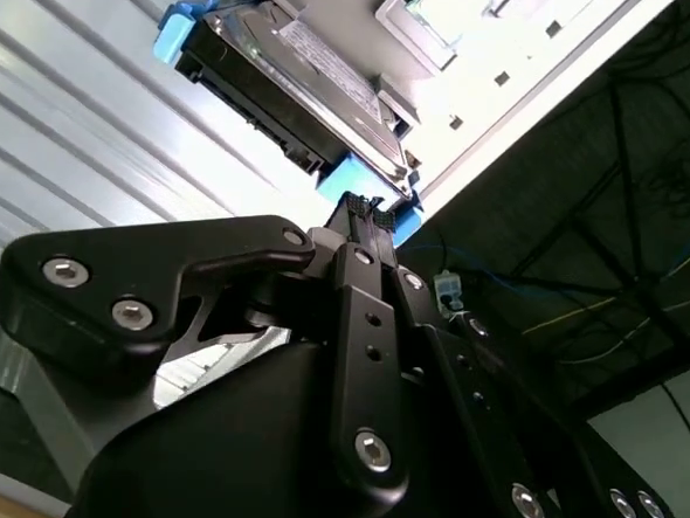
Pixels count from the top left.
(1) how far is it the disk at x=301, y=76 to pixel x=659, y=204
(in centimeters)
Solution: I get 134.8cm.
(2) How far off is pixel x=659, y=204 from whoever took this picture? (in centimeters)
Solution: The camera is 122.3cm from pixel x=659, y=204.
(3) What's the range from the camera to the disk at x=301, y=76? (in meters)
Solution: It's about 0.173m away.
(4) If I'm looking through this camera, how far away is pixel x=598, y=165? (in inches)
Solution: 46.2in or so.
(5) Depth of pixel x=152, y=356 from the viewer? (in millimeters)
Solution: Looks like 68mm.
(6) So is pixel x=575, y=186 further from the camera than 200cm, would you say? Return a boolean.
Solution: False
